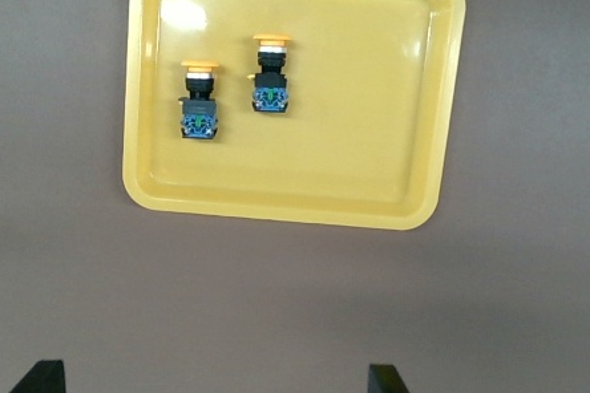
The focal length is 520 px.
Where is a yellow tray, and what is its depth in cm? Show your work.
Location: (354, 153)
Opposite edges: (127, 75), (450, 101)
Apparent size = sqrt((450 - 127)^2 + (101 - 75)^2) = 324 px
Physical size: about 33.5 cm
Distance = focal length * physical size / apparent size = 520 * 33.5 / 324 = 53.8 cm
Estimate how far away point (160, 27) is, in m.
0.539
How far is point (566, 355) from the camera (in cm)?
59.9
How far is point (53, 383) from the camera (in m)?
0.142
